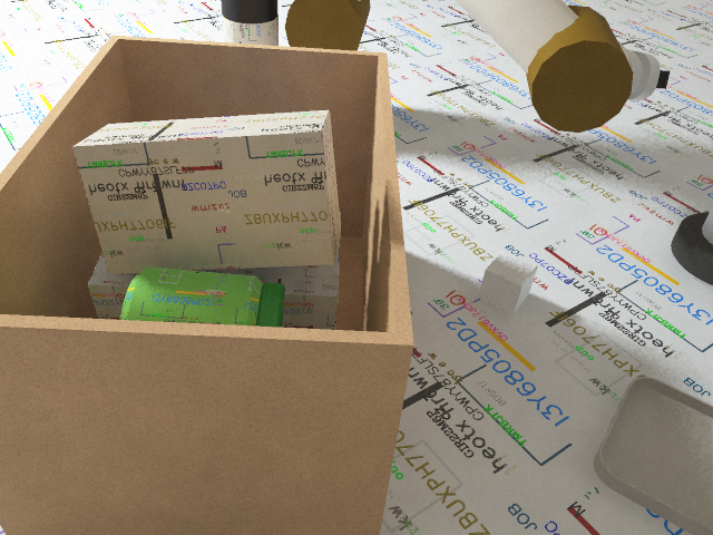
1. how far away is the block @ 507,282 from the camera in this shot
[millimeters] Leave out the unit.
646
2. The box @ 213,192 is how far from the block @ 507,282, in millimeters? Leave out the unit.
342
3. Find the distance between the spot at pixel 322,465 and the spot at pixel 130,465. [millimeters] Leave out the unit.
117
